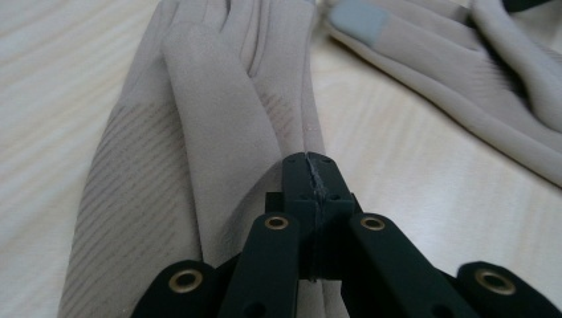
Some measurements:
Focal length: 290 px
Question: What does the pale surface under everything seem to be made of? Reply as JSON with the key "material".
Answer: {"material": "wood"}

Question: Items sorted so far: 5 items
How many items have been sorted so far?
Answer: 5 items have been sorted so far.

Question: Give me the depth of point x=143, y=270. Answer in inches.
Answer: About 3.3 inches.

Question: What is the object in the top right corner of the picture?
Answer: It is a glove.

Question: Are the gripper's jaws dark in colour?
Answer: Yes, the gripper's jaws are dark.

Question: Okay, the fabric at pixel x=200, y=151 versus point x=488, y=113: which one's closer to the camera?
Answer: Looks like the fabric at pixel x=200, y=151.

